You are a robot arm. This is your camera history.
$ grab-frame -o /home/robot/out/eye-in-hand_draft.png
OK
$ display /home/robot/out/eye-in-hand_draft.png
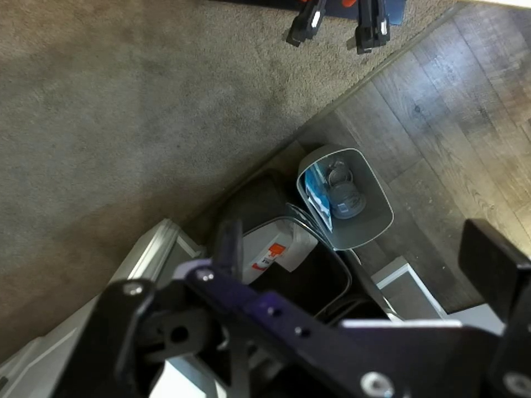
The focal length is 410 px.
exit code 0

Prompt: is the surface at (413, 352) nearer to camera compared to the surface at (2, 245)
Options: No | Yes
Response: Yes

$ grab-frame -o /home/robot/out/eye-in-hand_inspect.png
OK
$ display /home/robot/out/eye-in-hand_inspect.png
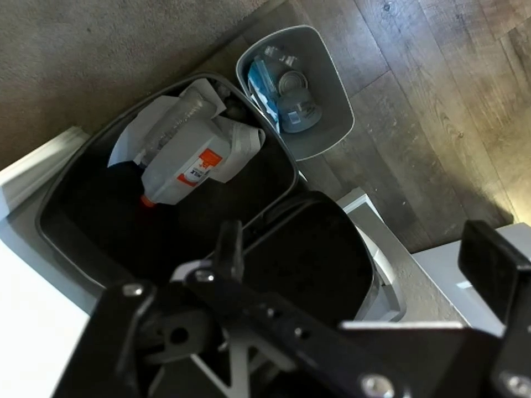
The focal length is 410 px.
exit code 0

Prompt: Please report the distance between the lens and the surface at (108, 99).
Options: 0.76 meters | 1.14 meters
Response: 1.14 meters

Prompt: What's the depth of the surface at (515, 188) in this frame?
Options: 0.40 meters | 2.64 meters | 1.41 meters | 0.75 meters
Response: 1.41 meters

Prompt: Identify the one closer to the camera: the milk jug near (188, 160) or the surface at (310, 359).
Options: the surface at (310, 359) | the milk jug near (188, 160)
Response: the surface at (310, 359)

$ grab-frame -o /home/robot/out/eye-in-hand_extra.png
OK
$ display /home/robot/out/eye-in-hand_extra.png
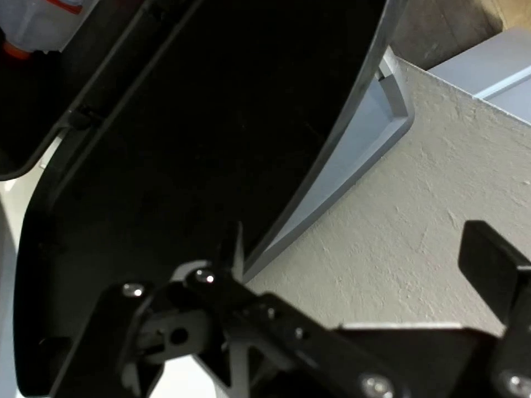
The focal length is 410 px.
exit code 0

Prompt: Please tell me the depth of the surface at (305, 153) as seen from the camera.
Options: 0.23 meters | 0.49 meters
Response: 0.23 meters

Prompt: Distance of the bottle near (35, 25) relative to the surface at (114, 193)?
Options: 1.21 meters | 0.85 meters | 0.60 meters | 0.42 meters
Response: 0.42 meters

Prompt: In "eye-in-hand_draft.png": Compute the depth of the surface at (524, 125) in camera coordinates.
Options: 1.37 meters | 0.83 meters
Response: 1.37 meters

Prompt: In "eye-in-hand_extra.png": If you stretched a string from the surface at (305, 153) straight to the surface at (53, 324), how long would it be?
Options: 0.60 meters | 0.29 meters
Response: 0.29 meters

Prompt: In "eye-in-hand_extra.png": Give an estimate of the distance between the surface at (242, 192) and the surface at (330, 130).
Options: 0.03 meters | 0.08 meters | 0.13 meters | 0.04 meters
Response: 0.08 meters

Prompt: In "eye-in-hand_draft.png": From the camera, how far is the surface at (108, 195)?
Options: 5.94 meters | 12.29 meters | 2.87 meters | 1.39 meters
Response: 1.39 meters

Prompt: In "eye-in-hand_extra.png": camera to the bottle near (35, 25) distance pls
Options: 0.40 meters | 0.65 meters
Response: 0.65 meters

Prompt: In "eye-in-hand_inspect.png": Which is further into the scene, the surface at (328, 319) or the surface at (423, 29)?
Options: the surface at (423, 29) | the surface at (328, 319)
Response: the surface at (423, 29)

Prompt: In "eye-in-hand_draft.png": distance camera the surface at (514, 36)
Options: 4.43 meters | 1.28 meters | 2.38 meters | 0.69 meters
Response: 1.28 meters

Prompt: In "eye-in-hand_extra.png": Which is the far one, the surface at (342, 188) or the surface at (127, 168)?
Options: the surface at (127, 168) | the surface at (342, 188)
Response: the surface at (342, 188)

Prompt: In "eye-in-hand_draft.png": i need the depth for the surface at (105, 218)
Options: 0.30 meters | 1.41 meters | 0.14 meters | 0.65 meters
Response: 1.41 meters

